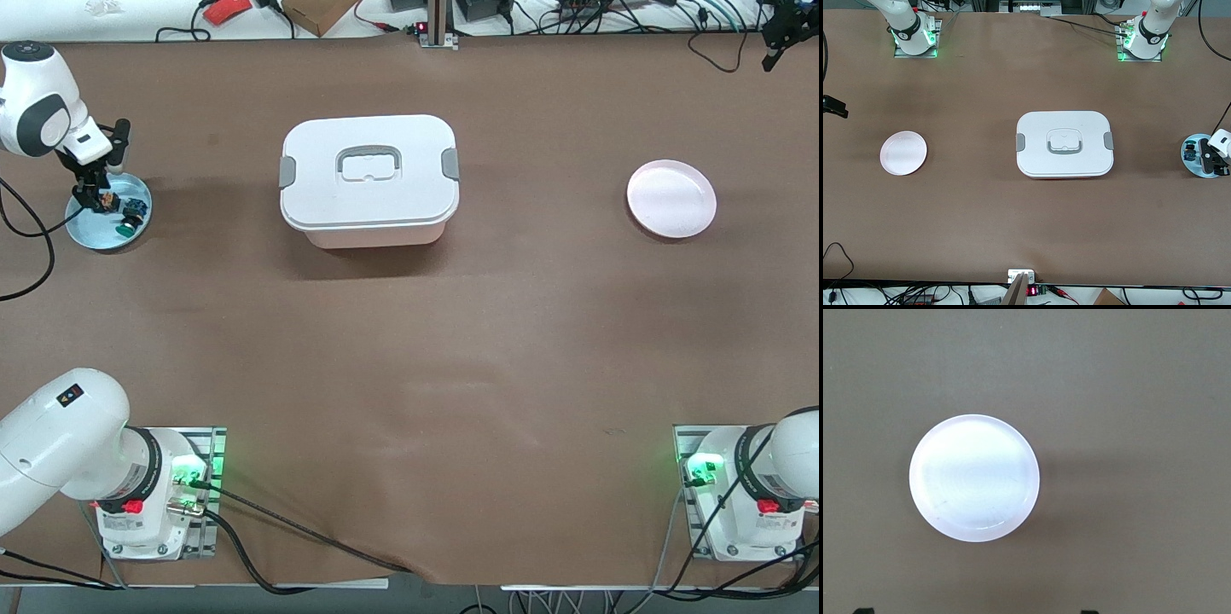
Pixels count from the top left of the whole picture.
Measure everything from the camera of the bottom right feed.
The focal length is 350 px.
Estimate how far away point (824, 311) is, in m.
0.464
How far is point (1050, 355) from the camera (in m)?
0.470
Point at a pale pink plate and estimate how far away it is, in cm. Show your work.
Pixel: (973, 476)
Endpoints: (928, 432), (1020, 524)
Apparent size = sqrt((1020 - 928)**2 + (524 - 432)**2) = 130 px
Real size ~ 18.5 cm
Depth = focal length * real size / apparent size = 350 * 18.5 / 130 = 49.8 cm
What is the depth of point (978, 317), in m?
0.461
